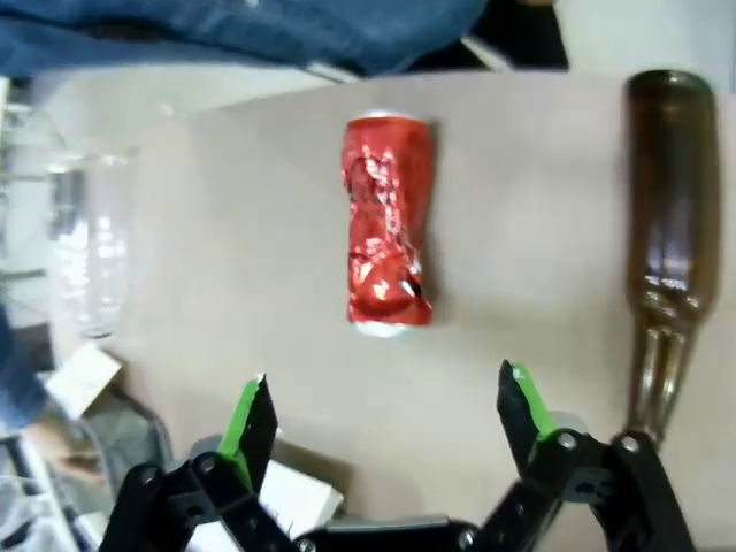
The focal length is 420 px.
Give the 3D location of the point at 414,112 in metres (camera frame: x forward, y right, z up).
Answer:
(0.258, 0.030, 0.112)

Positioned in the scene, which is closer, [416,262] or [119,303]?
[416,262]

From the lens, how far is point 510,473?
0.253 m

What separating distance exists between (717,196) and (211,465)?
0.225 meters

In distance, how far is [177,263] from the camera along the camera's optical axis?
1.308 feet

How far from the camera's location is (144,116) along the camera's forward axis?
5.863 feet

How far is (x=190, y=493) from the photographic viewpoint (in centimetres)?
9.1

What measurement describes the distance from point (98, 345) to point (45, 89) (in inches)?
150.88

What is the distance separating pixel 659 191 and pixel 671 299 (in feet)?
0.165

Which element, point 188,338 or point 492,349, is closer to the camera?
point 492,349

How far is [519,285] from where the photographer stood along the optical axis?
23.9 centimetres

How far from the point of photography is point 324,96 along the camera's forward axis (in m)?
0.290

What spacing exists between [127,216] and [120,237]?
33mm

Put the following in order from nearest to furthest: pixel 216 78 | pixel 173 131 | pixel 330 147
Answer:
pixel 330 147
pixel 173 131
pixel 216 78

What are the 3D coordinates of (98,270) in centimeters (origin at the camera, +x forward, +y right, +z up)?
(50.5, -37.9, 1.8)

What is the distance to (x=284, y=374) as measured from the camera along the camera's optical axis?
0.341m

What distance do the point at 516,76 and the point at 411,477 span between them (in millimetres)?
286

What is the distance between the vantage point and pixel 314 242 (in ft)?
1.014

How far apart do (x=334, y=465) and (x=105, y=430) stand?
11.44 inches

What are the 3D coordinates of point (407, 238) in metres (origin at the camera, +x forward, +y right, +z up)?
(0.233, 0.022, 0.025)

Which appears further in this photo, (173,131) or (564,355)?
(173,131)

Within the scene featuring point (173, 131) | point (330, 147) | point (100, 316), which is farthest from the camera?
point (100, 316)

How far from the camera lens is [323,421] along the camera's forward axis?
32.6 centimetres
